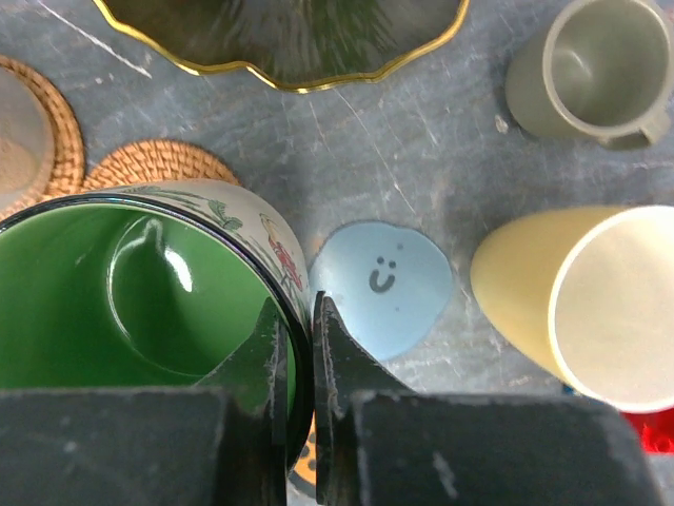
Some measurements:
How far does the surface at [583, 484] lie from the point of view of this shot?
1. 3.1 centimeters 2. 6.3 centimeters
1

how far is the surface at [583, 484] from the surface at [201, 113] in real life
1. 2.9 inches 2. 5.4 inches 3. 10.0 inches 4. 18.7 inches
3

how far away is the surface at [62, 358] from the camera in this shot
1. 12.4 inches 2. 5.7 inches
2

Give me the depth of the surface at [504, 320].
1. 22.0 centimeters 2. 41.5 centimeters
1

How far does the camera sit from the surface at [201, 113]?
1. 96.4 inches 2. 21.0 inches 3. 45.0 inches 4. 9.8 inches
4

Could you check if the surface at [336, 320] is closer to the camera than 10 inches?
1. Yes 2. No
1

